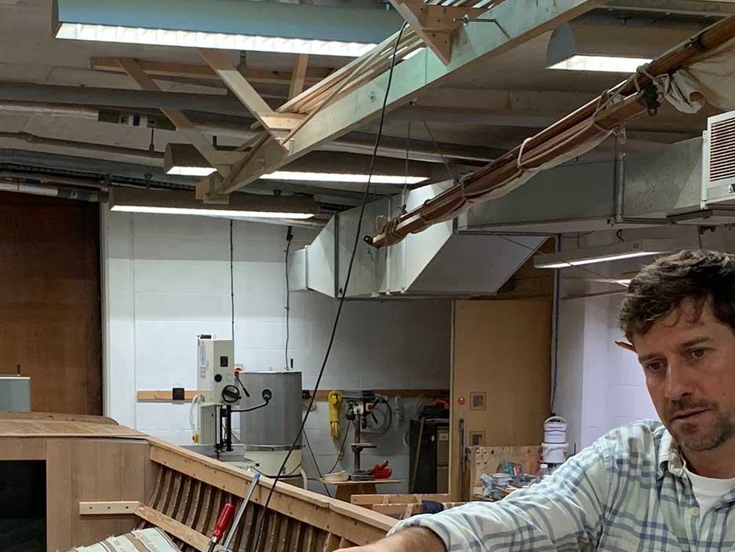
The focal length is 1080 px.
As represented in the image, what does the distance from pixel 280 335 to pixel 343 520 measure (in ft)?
26.6

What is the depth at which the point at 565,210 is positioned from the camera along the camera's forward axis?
6.59 m

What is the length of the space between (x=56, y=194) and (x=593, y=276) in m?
5.30

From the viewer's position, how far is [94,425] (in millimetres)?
6898

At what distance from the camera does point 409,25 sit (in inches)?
176

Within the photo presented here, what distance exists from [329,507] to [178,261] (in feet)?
25.3

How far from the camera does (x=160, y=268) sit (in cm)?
1117

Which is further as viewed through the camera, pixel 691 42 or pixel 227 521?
pixel 227 521

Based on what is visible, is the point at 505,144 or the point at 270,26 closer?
the point at 270,26

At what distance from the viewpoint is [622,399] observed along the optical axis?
9594 millimetres

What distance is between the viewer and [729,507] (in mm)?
1743

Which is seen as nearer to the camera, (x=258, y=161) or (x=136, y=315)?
(x=258, y=161)

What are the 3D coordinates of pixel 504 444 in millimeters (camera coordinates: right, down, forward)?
(1351, 1666, 10618)

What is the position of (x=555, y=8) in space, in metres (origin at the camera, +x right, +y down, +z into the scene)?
(0.63, -0.89, 3.77)

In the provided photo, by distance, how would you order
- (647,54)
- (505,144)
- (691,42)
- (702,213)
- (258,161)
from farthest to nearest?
(505,144) → (258,161) → (702,213) → (647,54) → (691,42)

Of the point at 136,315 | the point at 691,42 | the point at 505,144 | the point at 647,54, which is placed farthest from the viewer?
the point at 136,315

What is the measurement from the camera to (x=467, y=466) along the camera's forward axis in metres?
10.2

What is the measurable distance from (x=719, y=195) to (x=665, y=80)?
119 centimetres

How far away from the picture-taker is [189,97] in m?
6.97

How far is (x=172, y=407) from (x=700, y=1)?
23.3 feet

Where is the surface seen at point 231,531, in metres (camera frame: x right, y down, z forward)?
(-0.59, 1.11, 4.60)

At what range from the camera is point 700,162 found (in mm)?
5551

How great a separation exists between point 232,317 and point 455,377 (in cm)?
254
